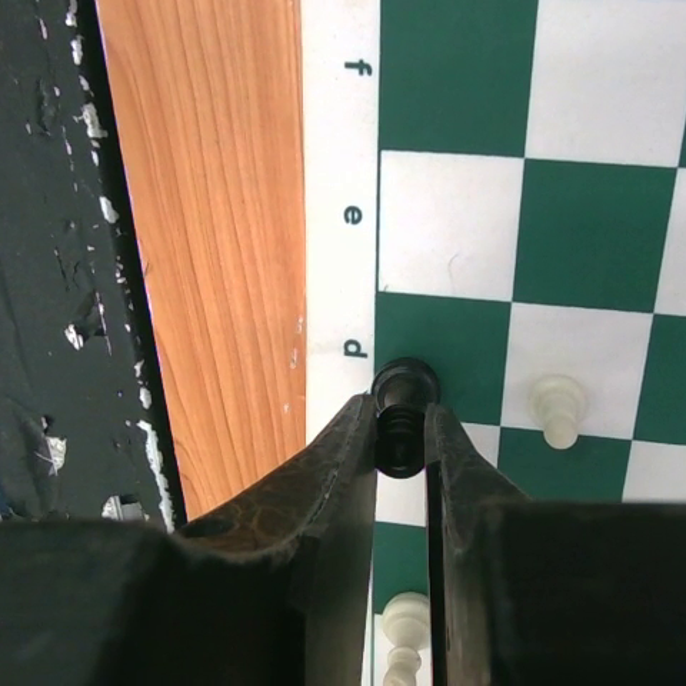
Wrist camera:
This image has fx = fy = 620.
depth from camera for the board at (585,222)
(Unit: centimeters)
~15.5 centimeters

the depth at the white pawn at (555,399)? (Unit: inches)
~6.6 inches

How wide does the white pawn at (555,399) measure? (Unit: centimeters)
~1.4 centimeters

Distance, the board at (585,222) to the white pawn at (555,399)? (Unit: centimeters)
~4.8 centimeters

